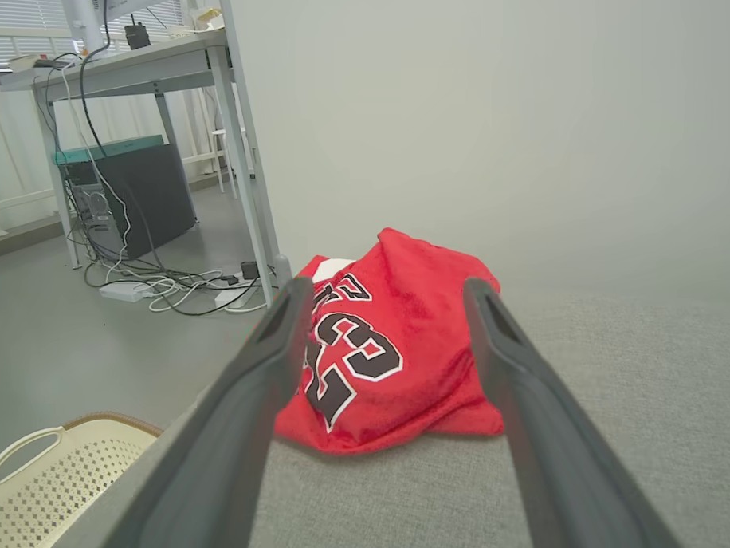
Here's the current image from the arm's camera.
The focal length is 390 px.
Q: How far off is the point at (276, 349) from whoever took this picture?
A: Approximately 7.9 cm.
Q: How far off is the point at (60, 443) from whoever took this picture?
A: Approximately 68.8 cm.
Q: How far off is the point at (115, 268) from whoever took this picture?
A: Approximately 183.4 cm.
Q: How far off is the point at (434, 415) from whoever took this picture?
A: Approximately 25.6 cm.
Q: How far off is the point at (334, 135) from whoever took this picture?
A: Approximately 80.6 cm.
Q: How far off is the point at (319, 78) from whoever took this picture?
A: Approximately 76.6 cm.
